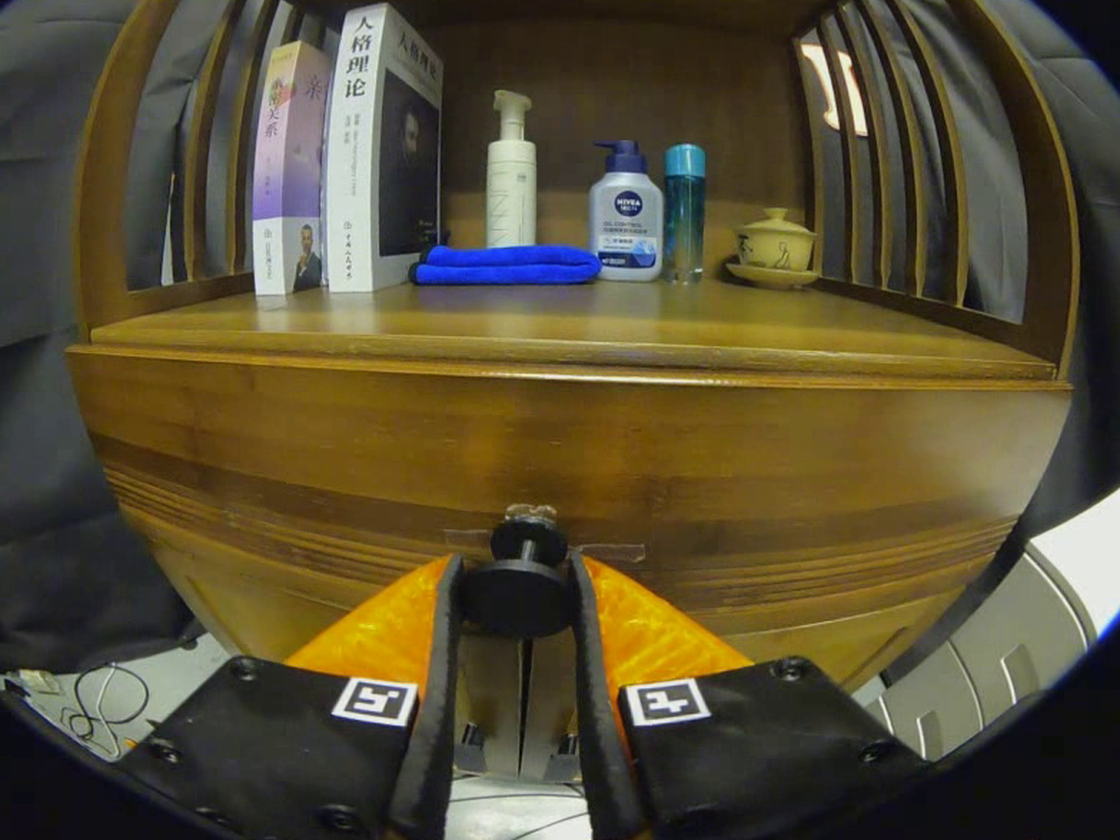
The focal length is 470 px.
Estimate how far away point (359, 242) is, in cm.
30.5
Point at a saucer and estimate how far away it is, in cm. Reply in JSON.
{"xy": [773, 278], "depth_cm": 37.3}
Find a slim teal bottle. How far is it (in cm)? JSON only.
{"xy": [685, 212], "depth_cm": 37.7}
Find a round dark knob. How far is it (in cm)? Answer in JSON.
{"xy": [522, 587], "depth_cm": 12.6}
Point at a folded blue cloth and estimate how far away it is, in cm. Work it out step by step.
Pixel: (509, 266)
Edge pixels: (416, 265), (600, 265)
Apparent size = 600 - 416 = 184 px
Actual size ≈ 14.0 cm
Distance = focal length * actual size / apparent size = 470 * 14.0 / 184 = 35.8 cm
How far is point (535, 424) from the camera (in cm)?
16.0
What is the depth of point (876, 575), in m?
0.162
